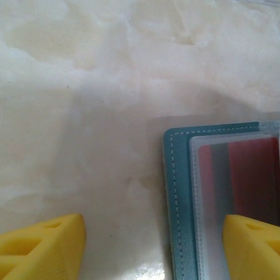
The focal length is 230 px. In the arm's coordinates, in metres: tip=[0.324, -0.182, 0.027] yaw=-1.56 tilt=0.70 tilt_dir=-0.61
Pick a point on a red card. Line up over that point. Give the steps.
Red card: pixel (249, 175)
Where the gripper would land: (140, 218)
Offset right in the picture ≈ 0.055 m
Offset up in the picture ≈ 0.019 m
Picture right, in the arm's axes = (cos(yaw), sin(yaw)) = (cos(-1.56), sin(-1.56)) = (0.011, -1.000)
Picture up, in the arm's axes = (-sin(yaw), cos(yaw)) = (1.000, 0.011)
Move = offset right × picture right + offset up × picture up = 0.055 × (0.011, -1.000) + 0.019 × (1.000, 0.011) = (0.020, -0.055) m
New position = tip + move = (0.324, -0.182) + (0.020, -0.055) = (0.344, -0.237) m
Distance to move = √(0.020² + (-0.055)²) = 0.059 m
Lined up before moving (within 0.02 m)? 0.059 ≥ 0.02, so no
